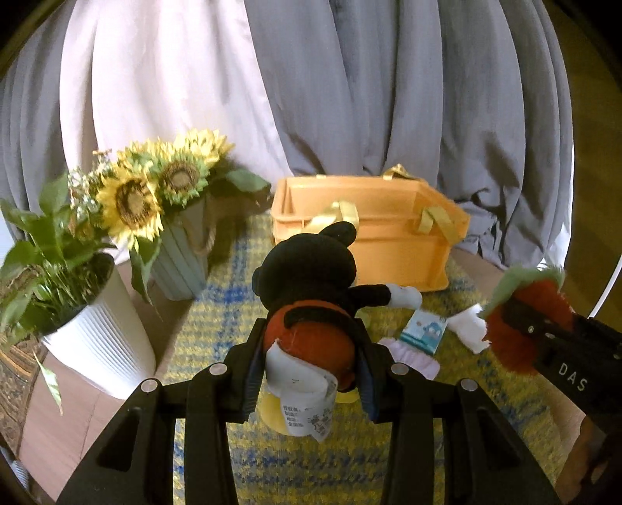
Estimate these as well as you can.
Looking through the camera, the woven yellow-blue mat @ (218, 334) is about 30.4 cm away.
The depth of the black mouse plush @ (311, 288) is 10.9 cm.
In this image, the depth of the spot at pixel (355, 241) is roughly 31.2 cm.
